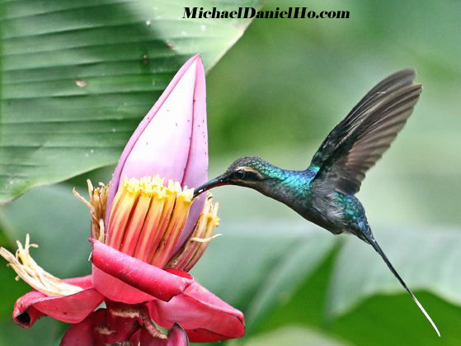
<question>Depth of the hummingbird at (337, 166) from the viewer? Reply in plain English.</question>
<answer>Estimated at 44.8 cm.</answer>
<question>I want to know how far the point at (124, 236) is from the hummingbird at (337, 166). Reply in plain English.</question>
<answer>10.1 cm</answer>
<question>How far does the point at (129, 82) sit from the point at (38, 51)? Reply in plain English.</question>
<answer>Roughly 3.6 cm.</answer>
